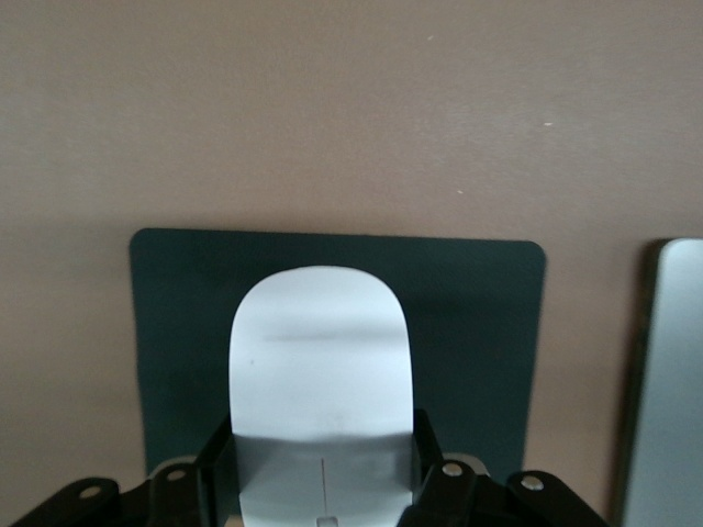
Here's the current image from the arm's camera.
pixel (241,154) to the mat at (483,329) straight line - 6in
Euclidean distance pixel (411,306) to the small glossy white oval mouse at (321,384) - 4in
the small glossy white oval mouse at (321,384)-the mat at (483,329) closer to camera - the small glossy white oval mouse
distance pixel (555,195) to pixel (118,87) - 9in
